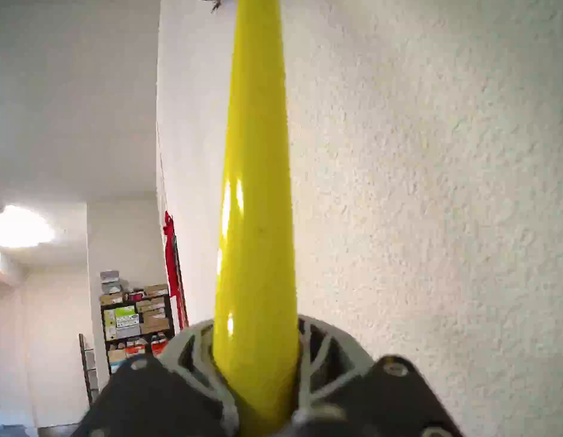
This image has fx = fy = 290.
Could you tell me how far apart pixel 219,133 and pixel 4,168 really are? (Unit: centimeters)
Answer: 325.5
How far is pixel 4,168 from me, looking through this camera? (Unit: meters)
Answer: 2.405
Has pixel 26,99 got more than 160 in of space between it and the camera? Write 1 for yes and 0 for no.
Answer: 0
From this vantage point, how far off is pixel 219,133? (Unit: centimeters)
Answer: 56.1
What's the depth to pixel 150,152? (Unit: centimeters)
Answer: 300.6
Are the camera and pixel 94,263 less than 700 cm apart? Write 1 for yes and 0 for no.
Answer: 1
